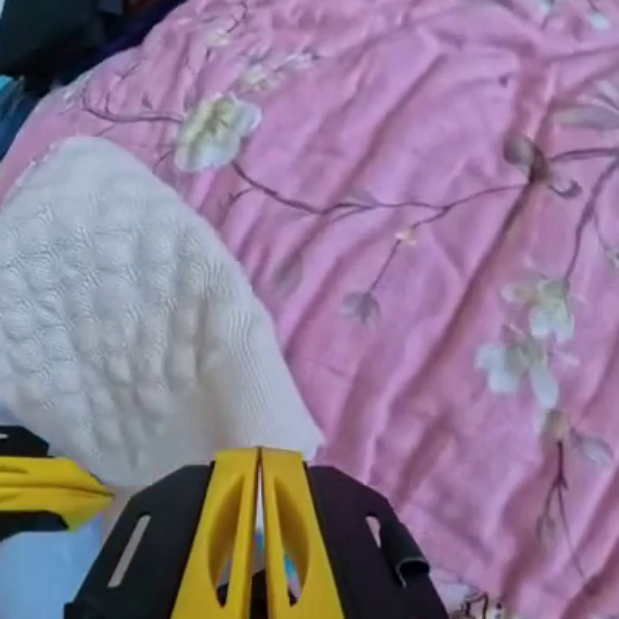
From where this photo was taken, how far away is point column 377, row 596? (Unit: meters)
0.066
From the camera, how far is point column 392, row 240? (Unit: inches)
10.2
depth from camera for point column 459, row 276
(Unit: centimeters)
23.7
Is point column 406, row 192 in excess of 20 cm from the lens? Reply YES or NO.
YES
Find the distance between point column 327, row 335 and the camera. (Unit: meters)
0.254
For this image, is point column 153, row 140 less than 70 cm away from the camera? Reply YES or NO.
YES
